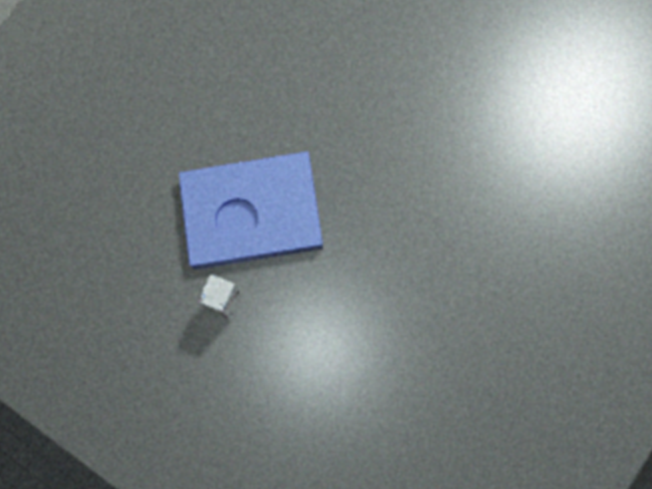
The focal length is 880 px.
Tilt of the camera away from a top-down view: 15 deg
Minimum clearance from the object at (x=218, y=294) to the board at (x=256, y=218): 21 mm
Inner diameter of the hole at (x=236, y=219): 42 mm
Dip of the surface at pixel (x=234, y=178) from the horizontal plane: 0 deg
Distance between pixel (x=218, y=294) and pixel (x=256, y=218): 97 mm
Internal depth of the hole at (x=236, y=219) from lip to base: 9 mm
